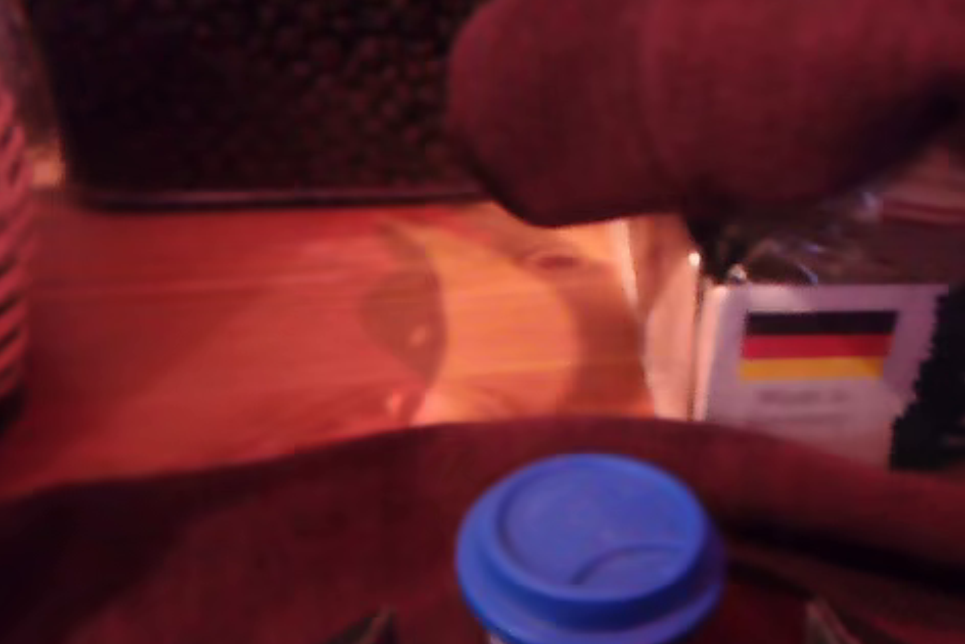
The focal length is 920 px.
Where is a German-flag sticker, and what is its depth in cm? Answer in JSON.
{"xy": [786, 344], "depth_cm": 16.3}
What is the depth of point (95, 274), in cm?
25.4
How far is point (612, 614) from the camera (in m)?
0.113
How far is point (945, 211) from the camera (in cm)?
15.0
